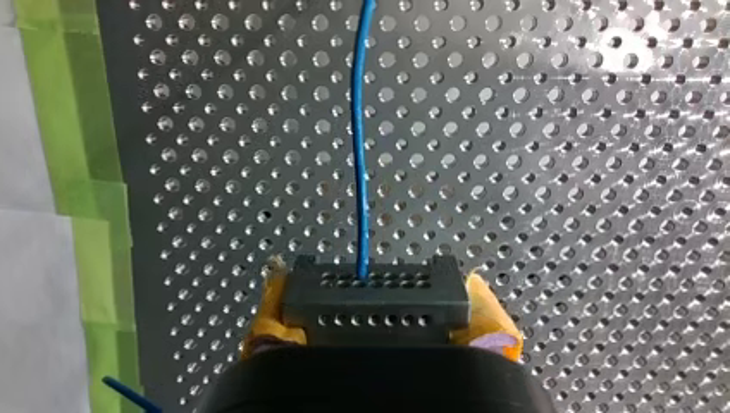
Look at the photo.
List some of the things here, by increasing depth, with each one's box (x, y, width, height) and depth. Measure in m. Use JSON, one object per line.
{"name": "green tape", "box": [15, 0, 126, 413], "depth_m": 0.318}
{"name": "white paper sheet", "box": [0, 26, 55, 187], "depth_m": 0.349}
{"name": "white paper sheet", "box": [0, 210, 90, 203], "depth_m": 0.402}

